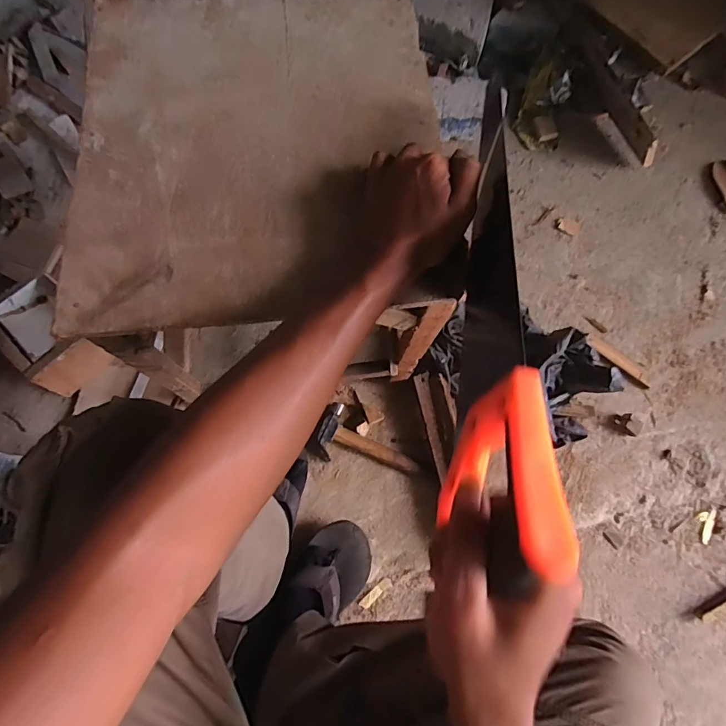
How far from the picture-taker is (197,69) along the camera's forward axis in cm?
42.3

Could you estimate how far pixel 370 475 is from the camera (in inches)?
29.32

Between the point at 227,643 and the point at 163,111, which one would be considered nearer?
the point at 163,111

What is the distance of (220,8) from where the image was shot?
45.3 centimetres

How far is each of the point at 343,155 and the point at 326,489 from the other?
0.523 metres

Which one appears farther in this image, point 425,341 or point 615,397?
point 615,397

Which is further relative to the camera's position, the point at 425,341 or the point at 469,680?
the point at 425,341

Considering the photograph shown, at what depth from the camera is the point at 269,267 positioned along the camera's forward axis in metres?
0.369

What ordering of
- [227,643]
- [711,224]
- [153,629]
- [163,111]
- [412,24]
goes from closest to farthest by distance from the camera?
[153,629]
[163,111]
[412,24]
[227,643]
[711,224]

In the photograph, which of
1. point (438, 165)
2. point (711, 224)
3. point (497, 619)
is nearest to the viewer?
point (497, 619)

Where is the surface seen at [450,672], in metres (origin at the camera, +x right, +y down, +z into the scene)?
(0.044, 0.158, 0.234)

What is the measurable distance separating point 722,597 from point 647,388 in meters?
0.355

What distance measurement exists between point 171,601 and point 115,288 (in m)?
0.256

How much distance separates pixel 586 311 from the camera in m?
0.852

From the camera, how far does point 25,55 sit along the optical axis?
90.8 cm

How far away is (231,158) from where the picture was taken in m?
0.390

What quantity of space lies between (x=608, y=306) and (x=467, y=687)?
80.2 centimetres

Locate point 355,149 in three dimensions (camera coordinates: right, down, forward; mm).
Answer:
(-8, -206, 413)

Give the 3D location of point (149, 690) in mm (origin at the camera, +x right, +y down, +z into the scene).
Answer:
(-142, 215, 294)

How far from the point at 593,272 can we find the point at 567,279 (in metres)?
0.057

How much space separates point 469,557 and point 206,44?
52.4cm

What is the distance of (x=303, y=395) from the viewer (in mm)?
264

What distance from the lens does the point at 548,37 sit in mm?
952
